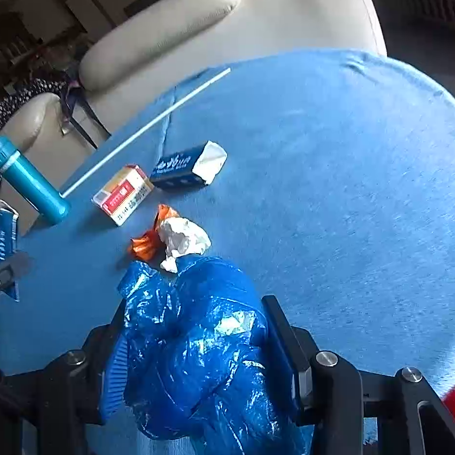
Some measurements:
Which is closer: the blue plastic bag near x=195, y=331, the thin white stick near x=228, y=69?
Answer:
Should be the blue plastic bag.
Actual length of the blue toothpaste box near x=195, y=166, please.
Answer:
Somewhere around 10.9 cm.
how far between the blue cloth near x=352, y=199 and the thin white stick near x=228, y=69
Answer:
The distance is about 58.7 cm.
